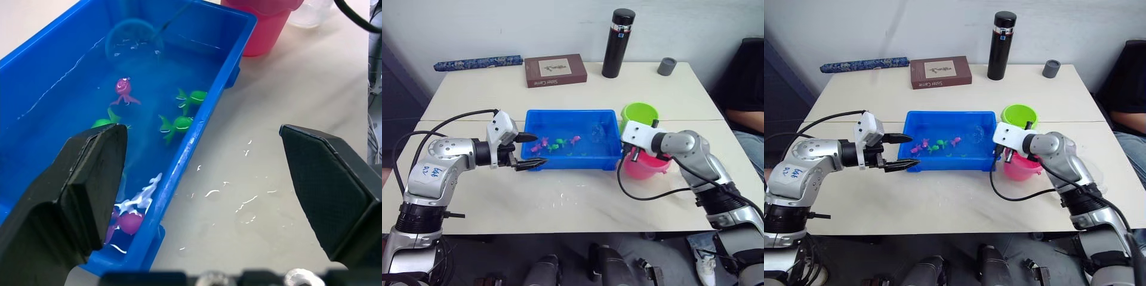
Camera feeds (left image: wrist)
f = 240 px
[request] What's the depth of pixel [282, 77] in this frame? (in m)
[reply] The depth is 0.358 meters.
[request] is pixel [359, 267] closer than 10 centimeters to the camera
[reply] Yes
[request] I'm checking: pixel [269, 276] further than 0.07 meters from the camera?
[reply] No
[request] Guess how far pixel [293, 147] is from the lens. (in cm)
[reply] 9.0 centimeters from the camera.
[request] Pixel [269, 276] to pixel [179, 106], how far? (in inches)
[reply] Around 9.4 inches, point to point.
